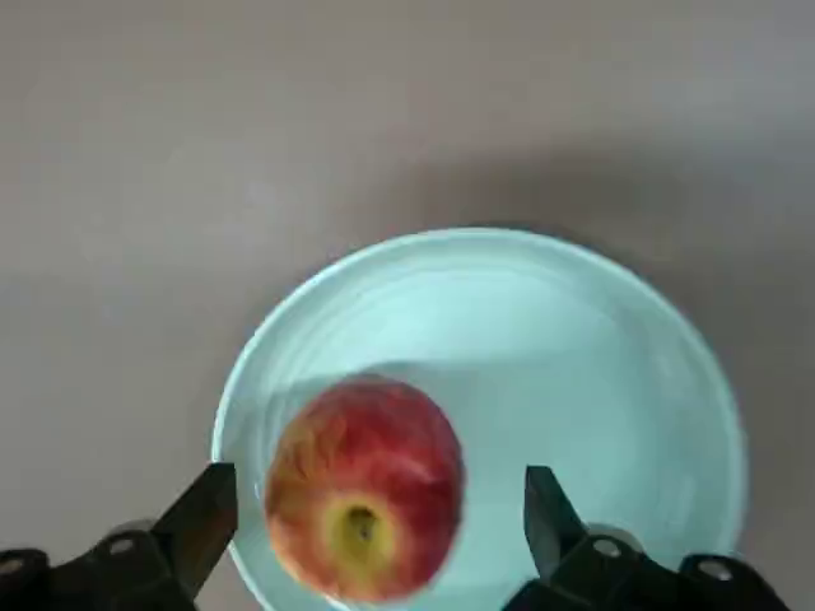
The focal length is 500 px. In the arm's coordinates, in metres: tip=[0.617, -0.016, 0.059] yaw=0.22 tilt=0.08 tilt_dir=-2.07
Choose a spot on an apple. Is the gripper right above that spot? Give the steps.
Apple: pixel (366, 480)
Going straight down, the gripper lands at: (383, 472)
Error right in the picture: about -0.004 m
Error up in the picture: about 0.002 m
Picture right, in the arm's axes = (cos(yaw), sin(yaw)) = (cos(0.22), sin(0.22)) = (0.976, 0.218)
Picture up, in the arm's axes = (-sin(yaw), cos(yaw)) = (-0.218, 0.976)
Move = error right * picture right + error up * picture up = -0.004 * (0.976, 0.218) + 0.002 * (-0.218, 0.976) = (-0.004, 0.001) m
Goal = tip + move = (0.617, -0.016) + (-0.004, 0.001) = (0.613, -0.015) m
Distance to move = sqrt((-0.004)^2 + 0.001^2) = 0.004 m
Lined up (within 0.02 m)? 0.004 < 0.02, so yes
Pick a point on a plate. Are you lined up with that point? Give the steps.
Plate: pixel (558, 363)
Going straight down, the gripper lands at: (383, 472)
Error right in the picture: about 0.064 m
Error up in the picture: about 0.022 m
Picture right, in the arm's axes = (cos(yaw), sin(yaw)) = (cos(0.22), sin(0.22)) = (0.976, 0.218)
Picture up, in the arm's axes = (-sin(yaw), cos(yaw)) = (-0.218, 0.976)
Move = error right * picture right + error up * picture up = 0.064 * (0.976, 0.218) + 0.022 * (-0.218, 0.976) = (0.058, 0.035) m
Goal = tip + move = (0.617, -0.016) + (0.058, 0.035) = (0.675, 0.019) m
Distance to move = sqrt(0.058^2 + 0.035^2) = 0.068 m
Lined up (within 0.02 m)? 0.068 >= 0.02, so no
